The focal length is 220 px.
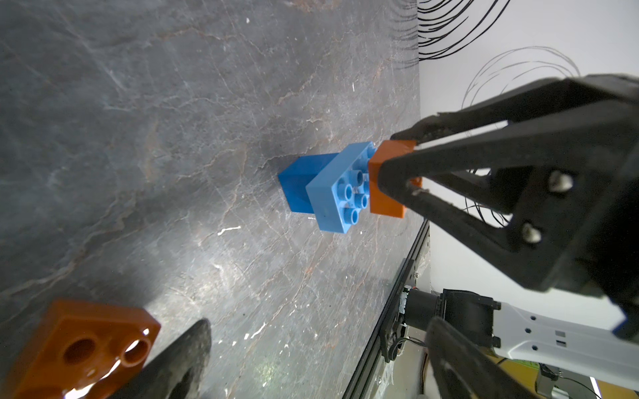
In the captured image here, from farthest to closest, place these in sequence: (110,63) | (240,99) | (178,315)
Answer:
(240,99), (178,315), (110,63)

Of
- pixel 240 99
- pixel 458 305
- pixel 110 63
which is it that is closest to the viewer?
pixel 110 63

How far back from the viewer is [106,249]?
92 mm

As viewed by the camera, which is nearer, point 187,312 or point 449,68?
point 187,312

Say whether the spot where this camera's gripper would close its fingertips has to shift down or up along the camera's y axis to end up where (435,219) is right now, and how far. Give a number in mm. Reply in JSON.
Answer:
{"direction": "up", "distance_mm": 43}

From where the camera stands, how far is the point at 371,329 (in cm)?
33.3

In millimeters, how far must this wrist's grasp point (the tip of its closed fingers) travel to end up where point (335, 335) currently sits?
177

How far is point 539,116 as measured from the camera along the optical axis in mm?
108

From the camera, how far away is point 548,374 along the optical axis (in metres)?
0.61

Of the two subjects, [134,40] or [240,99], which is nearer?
[134,40]

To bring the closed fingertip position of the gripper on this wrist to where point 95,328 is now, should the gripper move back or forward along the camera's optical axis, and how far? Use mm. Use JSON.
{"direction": "back", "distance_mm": 19}

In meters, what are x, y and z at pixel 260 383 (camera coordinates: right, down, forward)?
(-0.041, 0.124, 0.162)

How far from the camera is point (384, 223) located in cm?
35.8

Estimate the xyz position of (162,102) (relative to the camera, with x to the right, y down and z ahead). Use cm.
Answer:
(-7.3, -4.4, 10.6)

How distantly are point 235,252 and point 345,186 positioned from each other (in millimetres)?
79

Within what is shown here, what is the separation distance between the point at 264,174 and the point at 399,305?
1.193ft

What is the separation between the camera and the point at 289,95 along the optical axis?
17.3 centimetres

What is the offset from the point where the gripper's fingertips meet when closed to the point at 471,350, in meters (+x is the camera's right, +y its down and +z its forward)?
(0.050, -0.005, -0.023)

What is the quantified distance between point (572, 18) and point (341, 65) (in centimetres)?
49.0

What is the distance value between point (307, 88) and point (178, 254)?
0.499ft

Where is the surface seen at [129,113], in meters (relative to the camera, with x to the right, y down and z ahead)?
(-0.080, -0.036, 0.096)

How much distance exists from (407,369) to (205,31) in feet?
2.11

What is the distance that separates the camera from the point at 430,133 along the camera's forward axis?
0.418ft

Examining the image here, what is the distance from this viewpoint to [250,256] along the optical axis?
0.494 feet

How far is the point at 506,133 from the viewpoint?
0.263 ft

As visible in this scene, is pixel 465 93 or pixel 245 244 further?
pixel 465 93

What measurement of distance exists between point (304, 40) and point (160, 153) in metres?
0.14
